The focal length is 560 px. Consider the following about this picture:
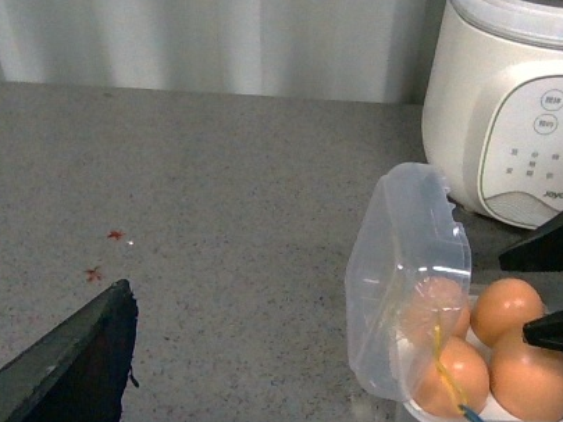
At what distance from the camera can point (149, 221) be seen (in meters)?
0.473

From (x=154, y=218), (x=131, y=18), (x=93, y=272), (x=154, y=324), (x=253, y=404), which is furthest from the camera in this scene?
(x=131, y=18)

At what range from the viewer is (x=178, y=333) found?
1.219ft

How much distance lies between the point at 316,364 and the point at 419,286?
0.143 metres

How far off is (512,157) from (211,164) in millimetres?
284

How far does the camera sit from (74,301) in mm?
393

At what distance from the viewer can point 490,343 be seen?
1.060ft

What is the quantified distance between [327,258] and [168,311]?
12.8 centimetres

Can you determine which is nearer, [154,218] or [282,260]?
[282,260]

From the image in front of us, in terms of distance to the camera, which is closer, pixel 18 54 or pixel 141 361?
pixel 141 361

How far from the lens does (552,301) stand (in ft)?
1.334

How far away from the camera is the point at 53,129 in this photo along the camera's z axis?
608 millimetres

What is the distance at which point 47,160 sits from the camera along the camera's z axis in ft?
1.813

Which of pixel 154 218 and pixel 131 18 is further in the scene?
pixel 131 18

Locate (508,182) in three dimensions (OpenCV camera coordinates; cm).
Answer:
(17.5, -2.2, 41.9)

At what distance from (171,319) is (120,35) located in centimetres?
41.4

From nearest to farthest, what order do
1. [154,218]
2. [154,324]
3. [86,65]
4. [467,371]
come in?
[467,371]
[154,324]
[154,218]
[86,65]

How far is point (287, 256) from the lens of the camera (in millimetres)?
439

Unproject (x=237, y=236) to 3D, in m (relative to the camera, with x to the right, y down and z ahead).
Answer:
(-0.036, 0.021, 0.458)

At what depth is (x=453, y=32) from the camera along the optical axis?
0.437 metres

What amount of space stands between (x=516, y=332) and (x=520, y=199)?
0.495 feet

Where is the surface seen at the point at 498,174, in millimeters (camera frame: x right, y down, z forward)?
(167, -28, 417)

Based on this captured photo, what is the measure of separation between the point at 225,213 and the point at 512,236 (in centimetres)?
24.7
